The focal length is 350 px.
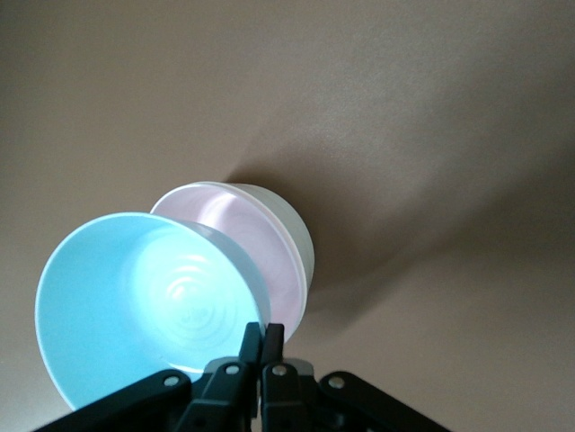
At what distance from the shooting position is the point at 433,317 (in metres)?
0.218

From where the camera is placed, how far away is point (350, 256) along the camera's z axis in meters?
0.228

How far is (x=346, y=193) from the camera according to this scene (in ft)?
0.715

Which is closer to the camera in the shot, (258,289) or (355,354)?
(258,289)

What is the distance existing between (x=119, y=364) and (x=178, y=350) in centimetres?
3.1

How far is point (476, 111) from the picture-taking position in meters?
0.179

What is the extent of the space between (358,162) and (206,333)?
0.438ft

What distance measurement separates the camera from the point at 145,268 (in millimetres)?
195

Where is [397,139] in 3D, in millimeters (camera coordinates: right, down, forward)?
(61, -44, 198)

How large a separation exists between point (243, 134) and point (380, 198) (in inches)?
3.92

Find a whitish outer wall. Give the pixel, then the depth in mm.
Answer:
(293, 235), 203 mm

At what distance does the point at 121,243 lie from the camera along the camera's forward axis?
0.183m

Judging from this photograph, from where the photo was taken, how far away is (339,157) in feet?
0.702

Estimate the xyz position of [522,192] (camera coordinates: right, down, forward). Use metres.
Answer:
(0.122, -0.013, 0.180)

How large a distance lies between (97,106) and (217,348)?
21.7 cm

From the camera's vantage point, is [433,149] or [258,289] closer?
[258,289]

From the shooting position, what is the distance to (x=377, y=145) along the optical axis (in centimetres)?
20.3

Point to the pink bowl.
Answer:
(229, 217)

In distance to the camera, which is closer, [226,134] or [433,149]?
[433,149]
